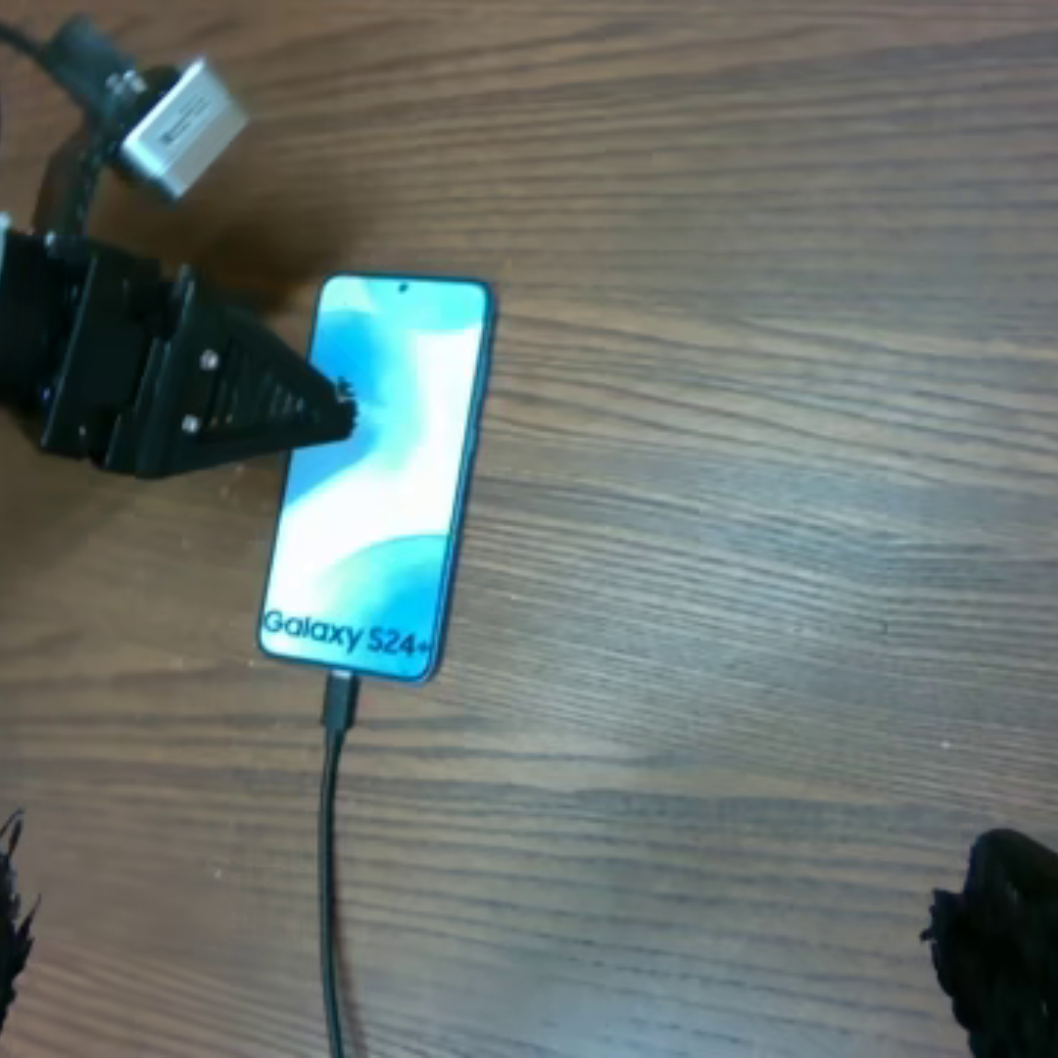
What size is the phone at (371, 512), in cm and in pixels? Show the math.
Physical size ≈ 15.8 cm
Edges: (346, 668), (409, 276)
Size in pixels = √((409 - 346)² + (668 - 276)²) = 397 px
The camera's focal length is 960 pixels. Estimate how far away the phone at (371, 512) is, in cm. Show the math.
Depth = focal length · physical size / size in pixels = 960 · 15.8 / 397 = 38.2 cm
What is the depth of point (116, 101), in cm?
29.6
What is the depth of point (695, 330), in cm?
36.5
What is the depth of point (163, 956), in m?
0.38
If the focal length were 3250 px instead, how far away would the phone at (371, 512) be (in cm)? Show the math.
Depth = focal length · physical size / size in pixels = 3250 · 15.8 / 397 = 129.3 cm
